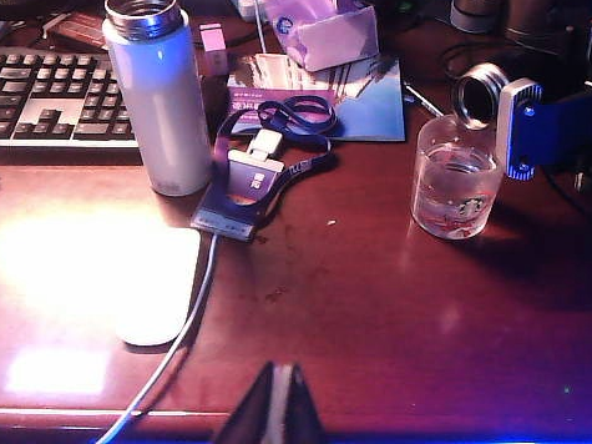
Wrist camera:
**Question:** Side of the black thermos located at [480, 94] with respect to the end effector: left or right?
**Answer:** right

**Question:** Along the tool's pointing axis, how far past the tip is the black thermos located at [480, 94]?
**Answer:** 13.6 in

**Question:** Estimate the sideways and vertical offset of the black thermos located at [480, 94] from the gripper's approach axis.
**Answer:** right: 4.7 in, then down: 4.0 in

